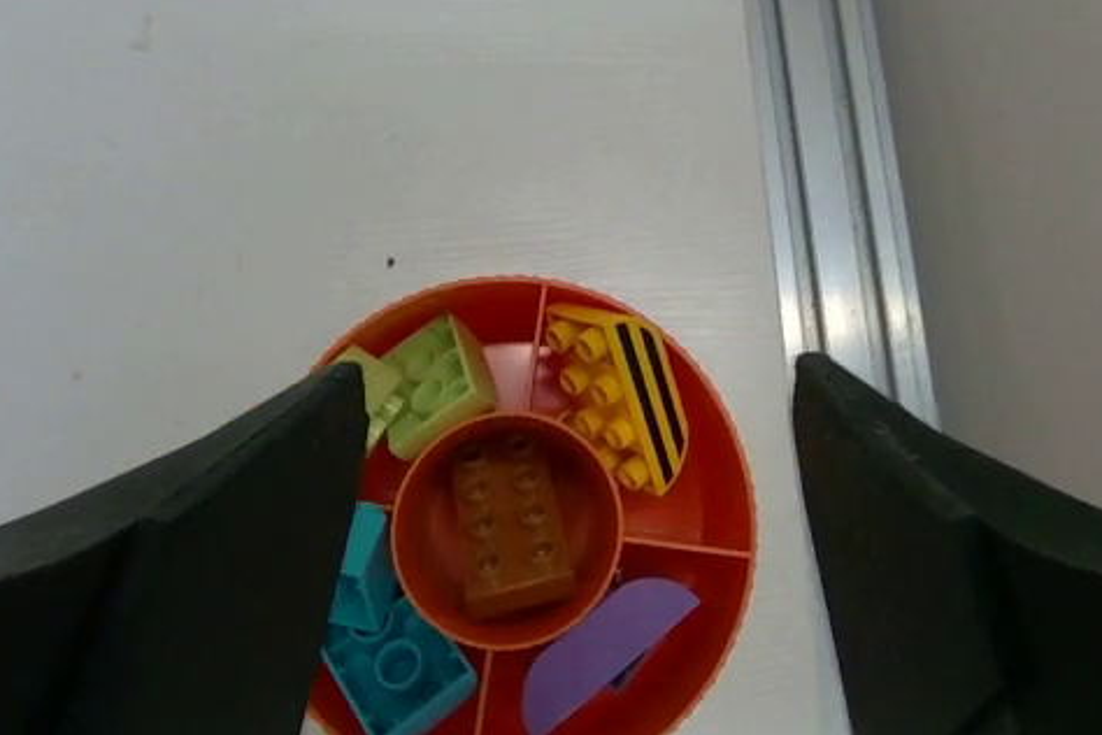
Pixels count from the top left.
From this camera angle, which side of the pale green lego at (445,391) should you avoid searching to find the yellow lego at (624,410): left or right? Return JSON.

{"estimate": "left"}

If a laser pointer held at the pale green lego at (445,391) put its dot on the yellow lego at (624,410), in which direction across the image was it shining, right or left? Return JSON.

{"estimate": "right"}

